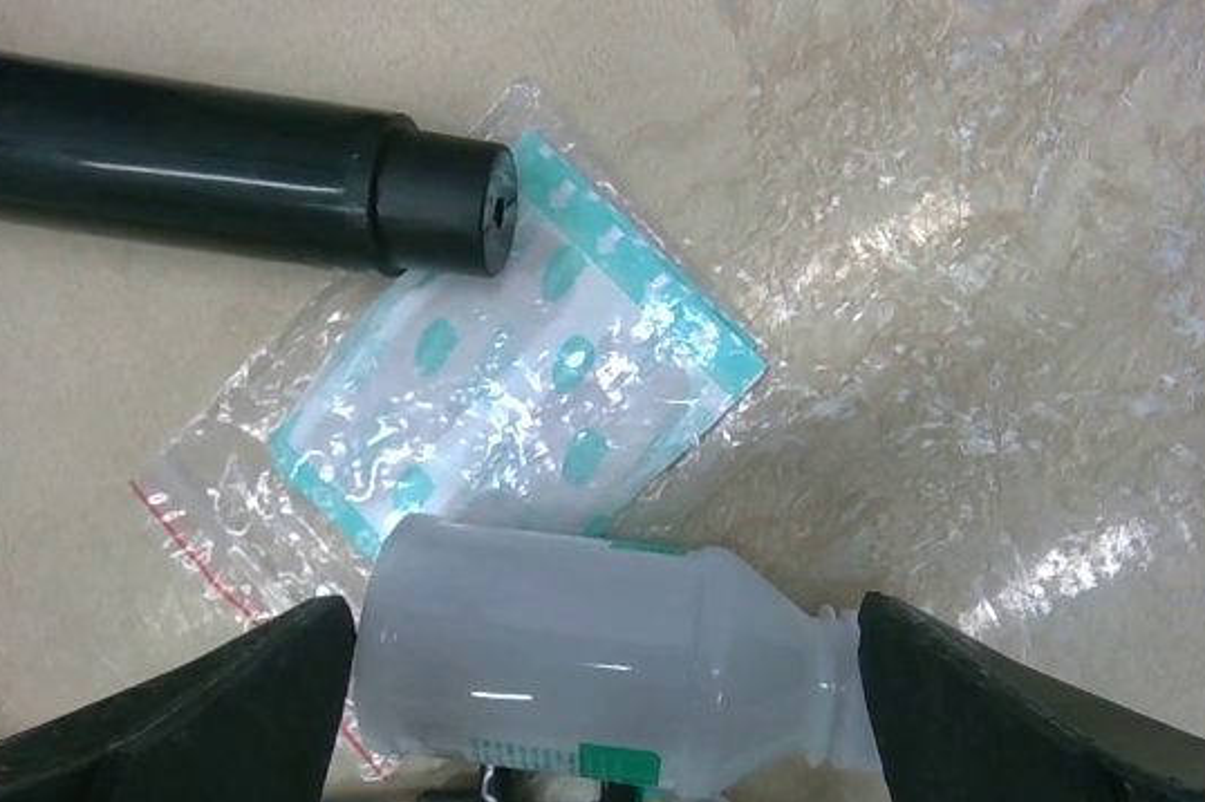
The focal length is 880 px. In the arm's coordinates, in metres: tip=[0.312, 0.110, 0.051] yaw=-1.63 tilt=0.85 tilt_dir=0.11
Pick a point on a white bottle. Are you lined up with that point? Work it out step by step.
White bottle: pixel (594, 648)
Spot straight below the gripper: (603, 619)
Gap right in the image ~ 0.000 m
Gap up in the image ~ -0.004 m
Image right, in the arm's axes = (cos(yaw), sin(yaw)) = (cos(-1.63), sin(-1.63)) = (-0.059, -0.998)
Image up, in the arm's axes = (-sin(yaw), cos(yaw)) = (0.998, -0.059)
Move = gap right * image right + gap up * image up = 0.000 * (-0.059, -0.998) + (-0.004) * (0.998, -0.059) = (-0.004, 0.000) m
Goal = tip + move = (0.312, 0.110) + (-0.004, 0.000) = (0.308, 0.110) m
Length of the move = sqrt((-0.004)**2 + 0.000**2) = 0.004 m
Lined up (within 0.02 m)? 0.004 < 0.02, so yes
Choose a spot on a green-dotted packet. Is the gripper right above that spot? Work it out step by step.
Green-dotted packet: pixel (527, 390)
Spot straight below the gripper: (603, 619)
Gap right in the image ~ -0.022 m
Gap up in the image ~ 0.042 m
Image right, in the arm's axes = (cos(yaw), sin(yaw)) = (cos(-1.63), sin(-1.63)) = (-0.059, -0.998)
Image up, in the arm's axes = (-sin(yaw), cos(yaw)) = (0.998, -0.059)
Move = gap right * image right + gap up * image up = -0.022 * (-0.059, -0.998) + 0.042 * (0.998, -0.059) = (0.043, 0.019) m
Goal = tip + move = (0.312, 0.110) + (0.043, 0.019) = (0.355, 0.129) m
Length of the move = sqrt(0.043**2 + 0.019**2) = 0.047 m
Lined up (within 0.02 m)? 0.047 >= 0.02, so no
